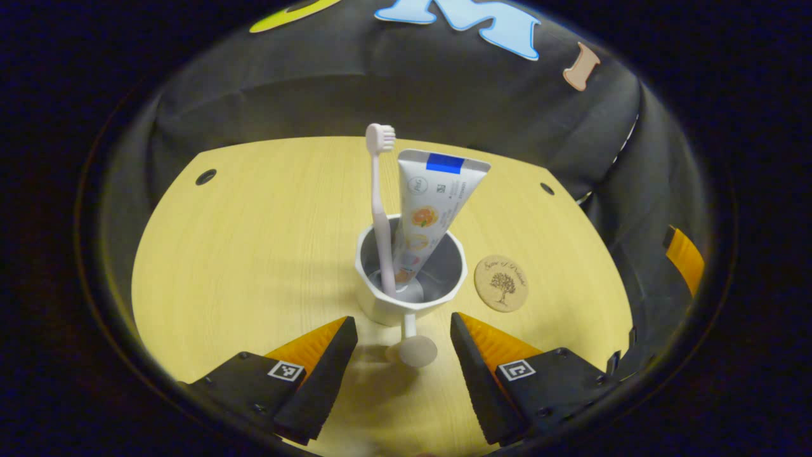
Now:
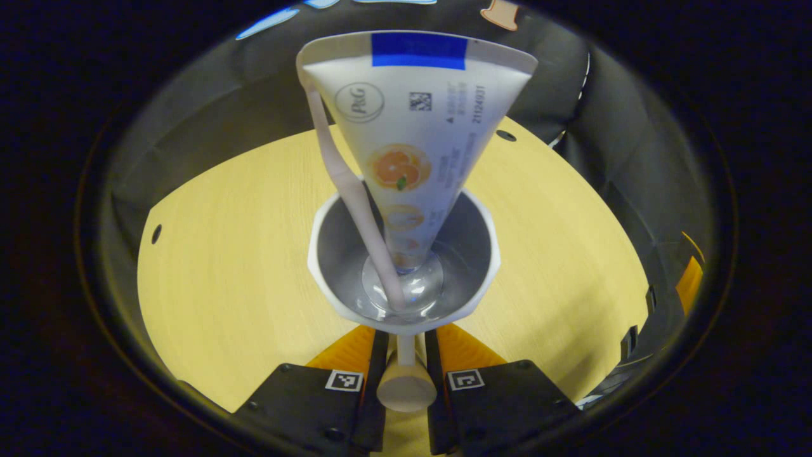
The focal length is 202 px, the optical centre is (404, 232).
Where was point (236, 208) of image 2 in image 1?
[329, 181]
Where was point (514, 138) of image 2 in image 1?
[552, 192]
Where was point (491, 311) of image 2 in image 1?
[532, 309]
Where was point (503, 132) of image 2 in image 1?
[545, 186]
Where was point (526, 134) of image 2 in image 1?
[561, 190]
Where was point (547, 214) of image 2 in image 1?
[568, 253]
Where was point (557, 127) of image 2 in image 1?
[586, 187]
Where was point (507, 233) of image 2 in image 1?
[544, 259]
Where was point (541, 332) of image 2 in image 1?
[559, 334]
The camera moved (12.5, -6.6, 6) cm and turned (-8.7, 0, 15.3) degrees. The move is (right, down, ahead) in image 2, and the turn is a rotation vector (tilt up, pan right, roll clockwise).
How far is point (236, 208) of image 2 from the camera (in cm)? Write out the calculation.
Same point in image 1: (329, 181)
Lens distortion: too large to triangulate
Depth ≈ 25.6 cm
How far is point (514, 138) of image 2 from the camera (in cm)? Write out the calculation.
Same point in image 1: (552, 192)
Lens distortion: too large to triangulate
Depth ≈ 42.3 cm
